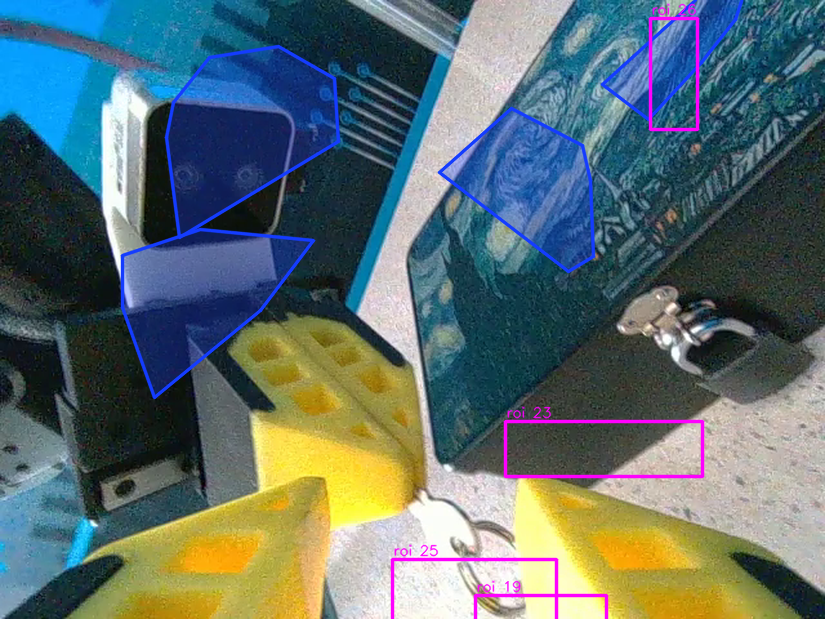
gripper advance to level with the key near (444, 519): 1.3 cm
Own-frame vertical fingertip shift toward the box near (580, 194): up
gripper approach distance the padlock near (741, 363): 8.3 cm
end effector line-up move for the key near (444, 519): right by 0.5 cm and down by 1.9 cm
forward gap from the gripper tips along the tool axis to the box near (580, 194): 14.0 cm
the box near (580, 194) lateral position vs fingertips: right by 6.7 cm
